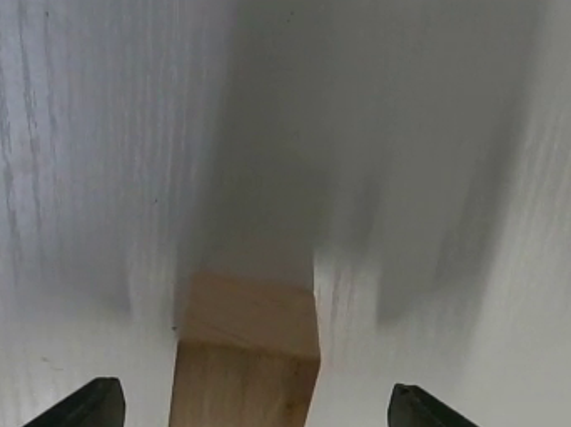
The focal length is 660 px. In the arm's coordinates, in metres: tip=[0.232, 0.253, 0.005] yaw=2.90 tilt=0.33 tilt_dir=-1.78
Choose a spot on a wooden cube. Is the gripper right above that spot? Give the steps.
Wooden cube: pixel (247, 352)
Spot straight below the gripper: (250, 398)
Gap right in the image ≈ 0.000 m
Gap up in the image ≈ 0.017 m
Image right, in the arm's axes = (cos(yaw), sin(yaw)) = (cos(2.90), sin(2.90)) = (-0.971, 0.239)
Image up, in the arm's axes = (-sin(yaw), cos(yaw)) = (-0.239, -0.971)
Move = gap right × image right + gap up × image up = 0.000 × (-0.971, 0.239) + 0.017 × (-0.239, -0.971) = (-0.004, -0.017) m
New position = tip + move = (0.232, 0.253) + (-0.004, -0.017) = (0.228, 0.236) m
Length of the move = √((-0.004)² + (-0.017)²) = 0.017 m
Lined up (within 0.02 m)? 0.017 < 0.02, so yes
